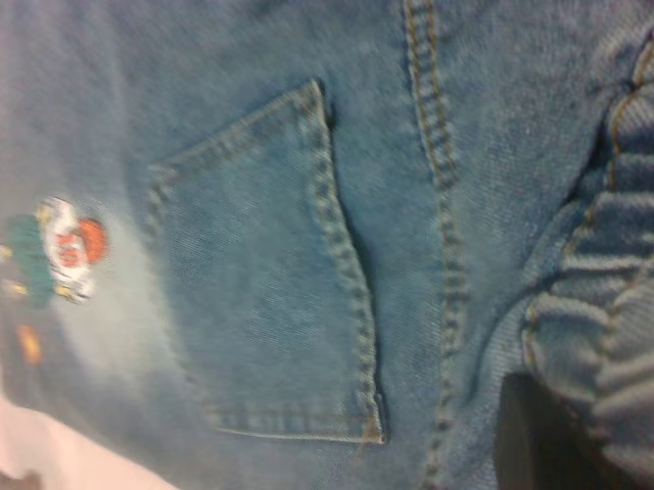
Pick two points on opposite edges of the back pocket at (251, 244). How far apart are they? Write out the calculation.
Actual size ≈ 12.7 cm
Edges: (224, 129), (299, 439)
Apparent size = sqrt((299 - 224)^2 + (439 - 129)^2) = 319 px
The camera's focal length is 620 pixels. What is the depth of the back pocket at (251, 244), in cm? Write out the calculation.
Depth = focal length * actual size / apparent size = 620 * 12.7 / 319 = 24.7 cm
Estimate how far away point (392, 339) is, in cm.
20.8
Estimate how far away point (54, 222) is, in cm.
36.8
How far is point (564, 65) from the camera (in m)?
0.150
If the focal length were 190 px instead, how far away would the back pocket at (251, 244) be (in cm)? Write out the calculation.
Depth = focal length * actual size / apparent size = 190 * 12.7 / 319 = 7.6 cm
